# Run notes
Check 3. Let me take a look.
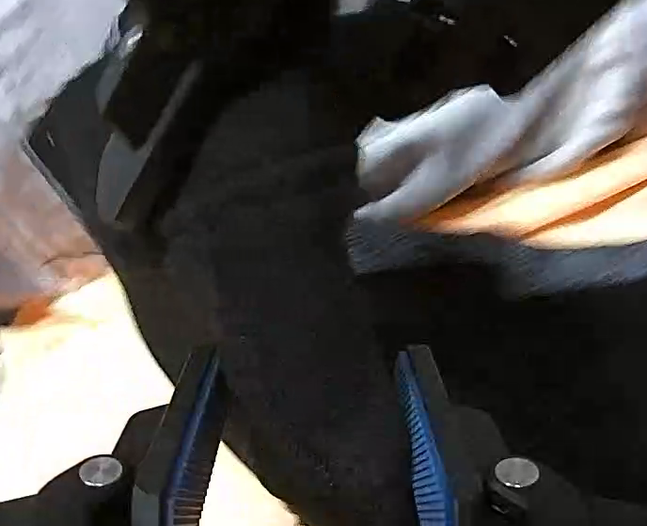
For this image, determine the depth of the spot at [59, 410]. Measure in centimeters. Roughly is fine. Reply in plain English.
I'd estimate 29 centimetres.
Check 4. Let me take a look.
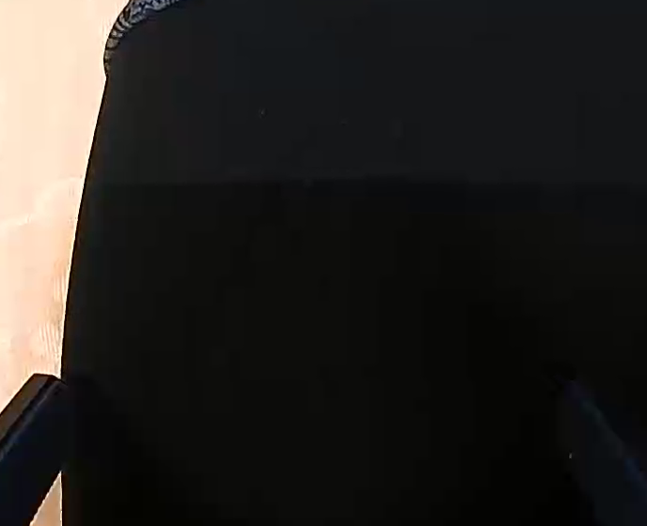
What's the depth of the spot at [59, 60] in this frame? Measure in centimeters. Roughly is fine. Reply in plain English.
19 centimetres.
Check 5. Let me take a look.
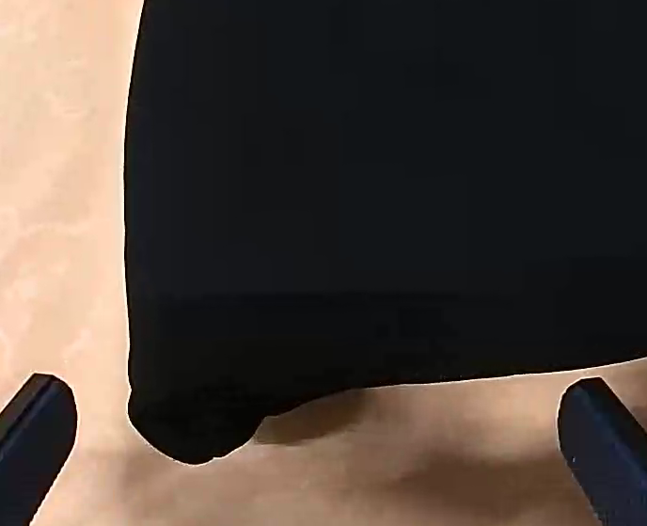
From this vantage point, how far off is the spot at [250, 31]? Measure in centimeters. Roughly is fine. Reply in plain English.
16 centimetres, roughly.
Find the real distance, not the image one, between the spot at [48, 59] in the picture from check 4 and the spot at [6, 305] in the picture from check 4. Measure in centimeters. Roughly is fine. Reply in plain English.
That's roughly 9 centimetres.
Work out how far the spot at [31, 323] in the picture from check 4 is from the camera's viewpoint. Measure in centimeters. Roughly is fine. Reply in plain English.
Depth: 18 centimetres.
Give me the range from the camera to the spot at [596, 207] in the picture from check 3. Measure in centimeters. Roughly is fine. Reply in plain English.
Roughly 28 centimetres.
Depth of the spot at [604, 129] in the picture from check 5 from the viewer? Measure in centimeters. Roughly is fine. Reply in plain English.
Roughly 15 centimetres.
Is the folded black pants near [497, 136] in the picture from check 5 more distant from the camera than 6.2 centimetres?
Yes.
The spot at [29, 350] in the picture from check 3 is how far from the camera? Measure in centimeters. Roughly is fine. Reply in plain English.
Close to 32 centimetres.
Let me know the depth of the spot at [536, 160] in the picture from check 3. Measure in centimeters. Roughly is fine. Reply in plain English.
It's roughly 28 centimetres from the lens.
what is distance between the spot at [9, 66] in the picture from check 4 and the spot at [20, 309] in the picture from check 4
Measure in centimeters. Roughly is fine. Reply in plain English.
Close to 10 centimetres.
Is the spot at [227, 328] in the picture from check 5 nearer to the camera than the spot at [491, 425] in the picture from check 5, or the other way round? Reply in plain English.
The closer one is the spot at [227, 328] in the picture from check 5.
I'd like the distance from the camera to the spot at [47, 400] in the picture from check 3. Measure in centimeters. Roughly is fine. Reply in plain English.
Its depth is about 29 centimetres.
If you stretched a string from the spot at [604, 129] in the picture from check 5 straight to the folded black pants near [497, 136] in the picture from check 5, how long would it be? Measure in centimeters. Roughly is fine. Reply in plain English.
Somewhere around 3 centimetres.
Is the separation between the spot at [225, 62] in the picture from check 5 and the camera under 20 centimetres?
Yes.
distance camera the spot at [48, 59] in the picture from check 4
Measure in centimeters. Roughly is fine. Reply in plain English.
Roughly 19 centimetres from the viewpoint.
